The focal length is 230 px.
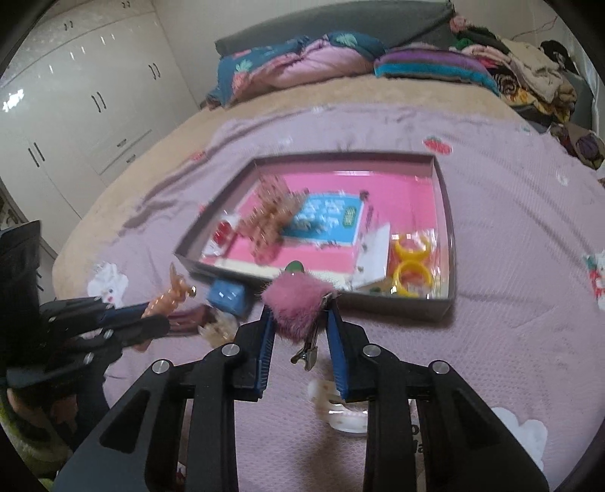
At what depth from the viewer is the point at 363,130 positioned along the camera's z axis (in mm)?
426

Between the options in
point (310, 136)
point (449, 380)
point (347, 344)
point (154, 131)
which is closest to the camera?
point (449, 380)

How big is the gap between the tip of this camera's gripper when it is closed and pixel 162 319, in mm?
105

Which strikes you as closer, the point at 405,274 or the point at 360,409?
the point at 360,409

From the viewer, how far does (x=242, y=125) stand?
625 mm

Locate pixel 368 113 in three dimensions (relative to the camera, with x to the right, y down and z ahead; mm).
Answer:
(169, -334, 488)

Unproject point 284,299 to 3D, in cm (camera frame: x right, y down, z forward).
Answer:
(-0.7, 2.4, 10.9)

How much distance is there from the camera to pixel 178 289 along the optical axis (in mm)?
153

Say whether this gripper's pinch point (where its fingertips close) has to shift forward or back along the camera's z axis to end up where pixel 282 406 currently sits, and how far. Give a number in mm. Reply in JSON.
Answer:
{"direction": "forward", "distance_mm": 32}

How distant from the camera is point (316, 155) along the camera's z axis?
346 mm

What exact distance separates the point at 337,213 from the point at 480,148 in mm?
317

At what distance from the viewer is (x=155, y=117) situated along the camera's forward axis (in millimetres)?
1870

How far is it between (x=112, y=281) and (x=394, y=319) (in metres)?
0.46

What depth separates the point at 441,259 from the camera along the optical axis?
0.618 ft

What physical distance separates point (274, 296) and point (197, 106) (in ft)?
10.37

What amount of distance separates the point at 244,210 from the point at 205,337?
0.21 m

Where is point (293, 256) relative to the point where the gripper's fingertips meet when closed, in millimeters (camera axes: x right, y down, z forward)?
(-8, -28, 130)

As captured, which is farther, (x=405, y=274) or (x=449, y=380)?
(x=405, y=274)

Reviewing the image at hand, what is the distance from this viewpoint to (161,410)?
47 millimetres

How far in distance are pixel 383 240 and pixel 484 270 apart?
0.370 feet

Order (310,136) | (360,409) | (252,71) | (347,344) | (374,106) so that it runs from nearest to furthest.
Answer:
(347,344), (360,409), (310,136), (374,106), (252,71)

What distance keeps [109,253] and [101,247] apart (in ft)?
0.41

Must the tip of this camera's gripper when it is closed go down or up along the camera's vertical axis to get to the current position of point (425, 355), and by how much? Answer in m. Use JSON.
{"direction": "down", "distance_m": 0.049}

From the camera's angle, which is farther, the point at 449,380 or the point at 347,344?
the point at 347,344

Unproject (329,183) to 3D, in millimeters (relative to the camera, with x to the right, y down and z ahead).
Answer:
(44, -98, 335)

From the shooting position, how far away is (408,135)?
37.6 centimetres

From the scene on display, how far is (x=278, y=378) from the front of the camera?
17.9 centimetres
